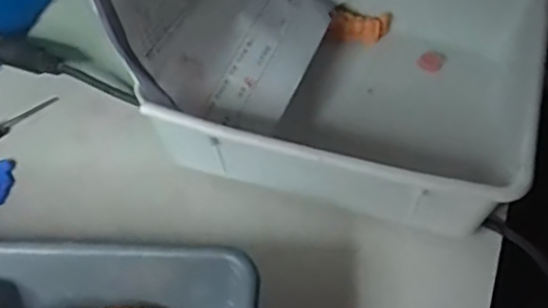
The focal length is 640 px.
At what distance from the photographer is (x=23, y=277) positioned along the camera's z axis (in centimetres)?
26.1

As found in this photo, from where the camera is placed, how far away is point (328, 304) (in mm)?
306

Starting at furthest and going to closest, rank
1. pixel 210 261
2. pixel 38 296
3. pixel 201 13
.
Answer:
pixel 201 13, pixel 38 296, pixel 210 261

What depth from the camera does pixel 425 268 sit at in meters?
0.30

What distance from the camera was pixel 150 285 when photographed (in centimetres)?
26.4

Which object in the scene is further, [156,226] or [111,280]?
[156,226]

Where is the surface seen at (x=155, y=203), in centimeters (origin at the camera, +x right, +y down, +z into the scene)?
(-6.1, 2.5, 33.5)

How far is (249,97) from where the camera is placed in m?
0.32

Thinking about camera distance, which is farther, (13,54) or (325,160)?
(13,54)

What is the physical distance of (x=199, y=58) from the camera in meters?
0.31

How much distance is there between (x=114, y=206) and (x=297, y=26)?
134 mm

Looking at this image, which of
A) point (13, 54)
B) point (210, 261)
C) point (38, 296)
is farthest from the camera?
point (13, 54)

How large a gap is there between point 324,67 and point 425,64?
60 millimetres

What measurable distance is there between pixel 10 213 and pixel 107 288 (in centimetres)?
9.6

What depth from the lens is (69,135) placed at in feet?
1.16

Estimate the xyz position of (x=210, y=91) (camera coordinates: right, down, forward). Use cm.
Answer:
(-3.0, -3.0, 31.2)

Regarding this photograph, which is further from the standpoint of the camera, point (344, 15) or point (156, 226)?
point (344, 15)

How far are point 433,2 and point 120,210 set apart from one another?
209 mm

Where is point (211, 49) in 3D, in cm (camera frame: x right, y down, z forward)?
(-2.9, -5.0, 31.2)

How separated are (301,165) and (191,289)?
6.9 cm

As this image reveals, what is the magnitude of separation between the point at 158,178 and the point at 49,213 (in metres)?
0.06

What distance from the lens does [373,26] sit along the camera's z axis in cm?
37.4

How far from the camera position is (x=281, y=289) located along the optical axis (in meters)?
0.31
